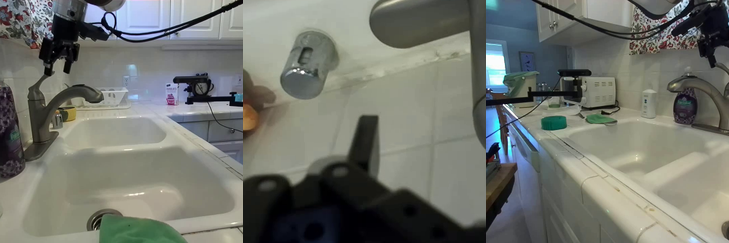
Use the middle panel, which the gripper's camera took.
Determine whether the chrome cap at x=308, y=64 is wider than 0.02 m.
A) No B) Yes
B
